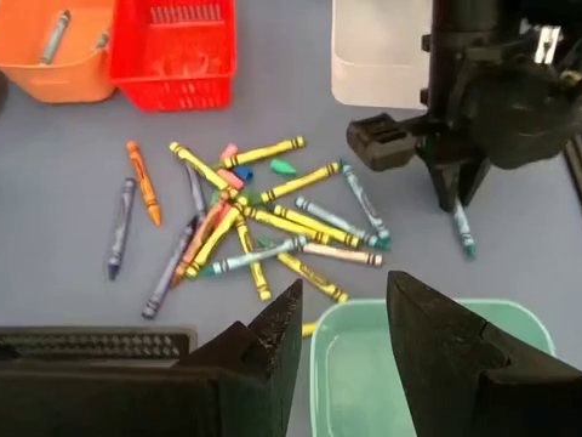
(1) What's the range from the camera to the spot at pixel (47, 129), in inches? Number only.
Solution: 15.0
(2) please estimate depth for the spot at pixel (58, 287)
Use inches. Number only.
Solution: 12.5
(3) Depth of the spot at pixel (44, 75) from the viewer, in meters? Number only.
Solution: 0.348
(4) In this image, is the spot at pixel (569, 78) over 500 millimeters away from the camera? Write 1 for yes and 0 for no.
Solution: 0
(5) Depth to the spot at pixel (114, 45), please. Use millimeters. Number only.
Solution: 356
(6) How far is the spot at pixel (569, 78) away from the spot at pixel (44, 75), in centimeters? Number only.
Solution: 40.2
